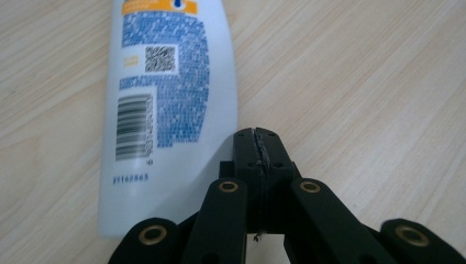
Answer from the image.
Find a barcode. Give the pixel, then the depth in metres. <132, 128>, 0.095 meters
